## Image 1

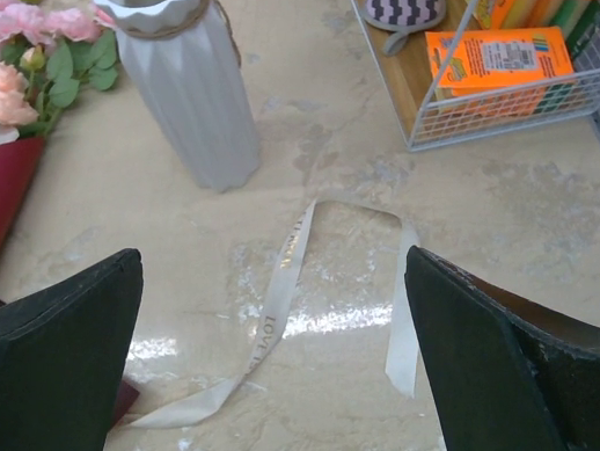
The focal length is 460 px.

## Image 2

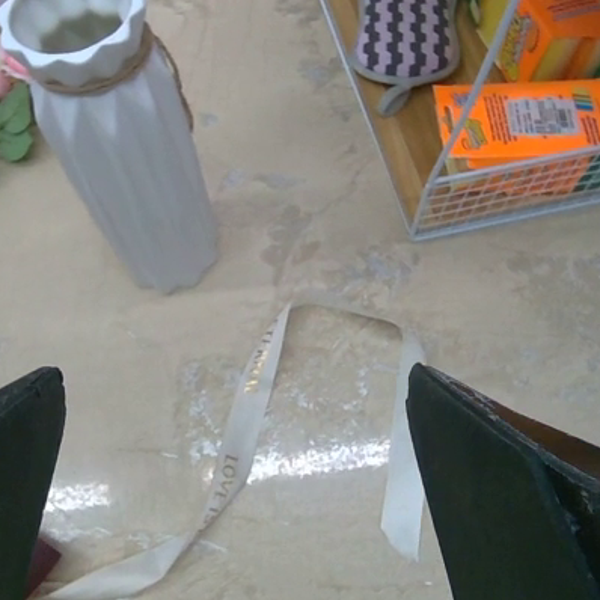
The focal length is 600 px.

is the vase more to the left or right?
Left.
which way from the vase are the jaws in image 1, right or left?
Right.
